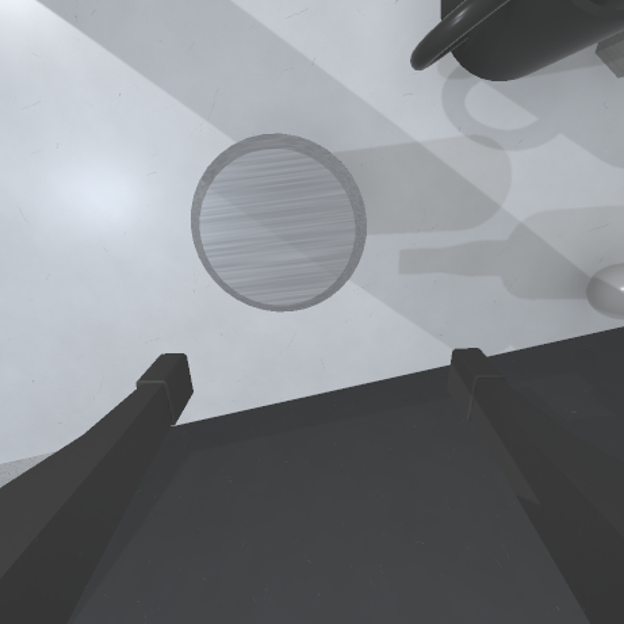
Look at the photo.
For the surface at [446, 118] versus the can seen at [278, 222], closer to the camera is the can seen at [278, 222].
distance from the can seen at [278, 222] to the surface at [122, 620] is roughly 63 cm
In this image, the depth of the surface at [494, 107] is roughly 19 cm.
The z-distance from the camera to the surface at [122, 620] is 46 cm.
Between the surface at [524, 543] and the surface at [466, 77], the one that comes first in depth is the surface at [466, 77].
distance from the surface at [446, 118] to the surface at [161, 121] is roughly 18 cm
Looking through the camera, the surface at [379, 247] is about 23 cm away.
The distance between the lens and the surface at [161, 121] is 19 cm.
